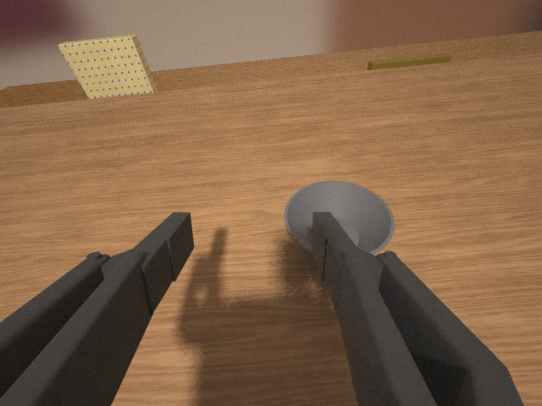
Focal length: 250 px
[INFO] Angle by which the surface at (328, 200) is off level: 53 deg
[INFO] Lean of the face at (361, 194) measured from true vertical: 34 deg
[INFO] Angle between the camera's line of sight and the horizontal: 44 deg
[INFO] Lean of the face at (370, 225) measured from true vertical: 37 deg
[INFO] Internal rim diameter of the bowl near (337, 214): 8.1 cm
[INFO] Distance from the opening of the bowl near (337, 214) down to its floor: 2.7 cm
